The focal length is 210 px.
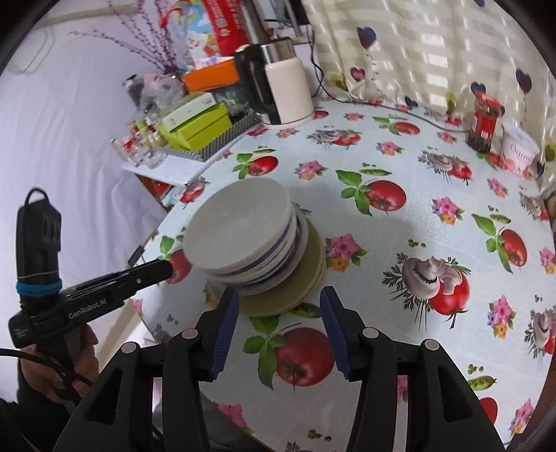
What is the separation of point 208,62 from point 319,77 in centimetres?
34.3

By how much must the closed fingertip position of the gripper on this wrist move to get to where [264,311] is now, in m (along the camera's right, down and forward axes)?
(-0.015, 0.042, 0.086)

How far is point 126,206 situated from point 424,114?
1.341 metres

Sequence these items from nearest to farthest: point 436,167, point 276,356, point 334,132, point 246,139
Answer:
point 276,356, point 436,167, point 334,132, point 246,139

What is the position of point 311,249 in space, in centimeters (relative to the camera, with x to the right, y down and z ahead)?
(3.9, 1.4, 24.1)

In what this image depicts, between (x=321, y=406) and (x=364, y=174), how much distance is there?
1.118 ft

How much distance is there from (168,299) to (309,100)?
544mm

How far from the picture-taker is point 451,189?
263 millimetres

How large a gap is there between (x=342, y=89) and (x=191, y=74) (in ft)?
1.635

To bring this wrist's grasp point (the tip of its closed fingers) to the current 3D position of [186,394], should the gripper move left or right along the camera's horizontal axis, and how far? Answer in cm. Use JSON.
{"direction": "left", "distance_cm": 2.8}

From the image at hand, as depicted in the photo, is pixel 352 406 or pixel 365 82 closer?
pixel 352 406

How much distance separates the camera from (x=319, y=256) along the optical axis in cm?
23.3

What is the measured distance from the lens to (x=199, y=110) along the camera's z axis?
463 millimetres

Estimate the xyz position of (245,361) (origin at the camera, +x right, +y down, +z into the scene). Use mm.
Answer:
(-37, 144, 215)

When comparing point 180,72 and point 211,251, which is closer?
point 211,251

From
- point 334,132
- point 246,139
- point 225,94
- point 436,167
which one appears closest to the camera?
point 436,167

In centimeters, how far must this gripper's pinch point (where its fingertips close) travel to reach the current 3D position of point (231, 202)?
11.5

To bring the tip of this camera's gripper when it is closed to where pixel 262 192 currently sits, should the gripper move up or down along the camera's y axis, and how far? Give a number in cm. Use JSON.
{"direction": "up", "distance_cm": 7.8}

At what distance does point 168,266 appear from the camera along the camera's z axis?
18.1 centimetres

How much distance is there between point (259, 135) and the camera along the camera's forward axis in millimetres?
511

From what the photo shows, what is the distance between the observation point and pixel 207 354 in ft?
0.218

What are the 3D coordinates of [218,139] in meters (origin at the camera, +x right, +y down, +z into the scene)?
(-0.156, -0.258, 0.511)

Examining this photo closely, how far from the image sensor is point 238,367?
0.212 m

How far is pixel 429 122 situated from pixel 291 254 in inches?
20.45

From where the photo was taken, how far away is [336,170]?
35.4cm

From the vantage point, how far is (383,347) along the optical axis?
0.064 m

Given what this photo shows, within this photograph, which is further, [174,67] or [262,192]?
[174,67]
